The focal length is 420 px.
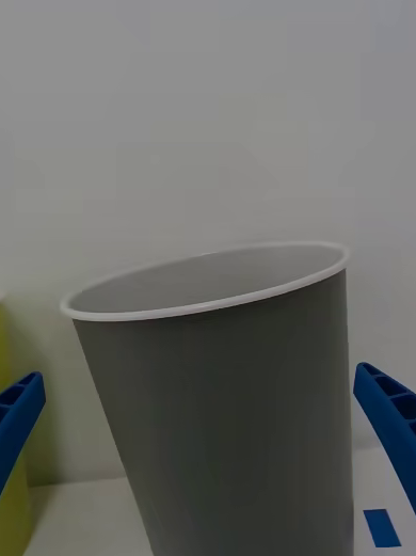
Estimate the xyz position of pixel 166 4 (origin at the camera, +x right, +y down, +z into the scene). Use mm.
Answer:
(-38, -252, 370)

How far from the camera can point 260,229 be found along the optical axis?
1.339ft

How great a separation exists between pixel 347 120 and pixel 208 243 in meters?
0.175

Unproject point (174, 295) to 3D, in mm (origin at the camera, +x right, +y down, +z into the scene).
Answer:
(-33, 16, 406)

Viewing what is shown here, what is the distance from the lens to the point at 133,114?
0.391 m

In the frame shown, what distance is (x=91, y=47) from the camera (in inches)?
14.98

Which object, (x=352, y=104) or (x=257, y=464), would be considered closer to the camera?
(x=257, y=464)

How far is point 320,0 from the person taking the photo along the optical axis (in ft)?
1.197

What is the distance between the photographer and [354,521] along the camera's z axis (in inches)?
14.11

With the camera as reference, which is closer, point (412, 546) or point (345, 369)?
point (345, 369)

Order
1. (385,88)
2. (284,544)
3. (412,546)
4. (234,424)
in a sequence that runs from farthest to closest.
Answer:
(385,88) > (412,546) > (284,544) > (234,424)

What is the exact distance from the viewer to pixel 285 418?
0.812 ft

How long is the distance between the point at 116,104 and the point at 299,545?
384 mm

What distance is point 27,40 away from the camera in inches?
15.03

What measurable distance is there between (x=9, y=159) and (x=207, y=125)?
20.1 centimetres

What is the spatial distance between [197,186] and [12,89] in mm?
204

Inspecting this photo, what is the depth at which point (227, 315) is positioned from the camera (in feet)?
0.723

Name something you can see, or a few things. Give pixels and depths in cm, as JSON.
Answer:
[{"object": "gray bin", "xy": [223, 407], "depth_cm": 23.8}]
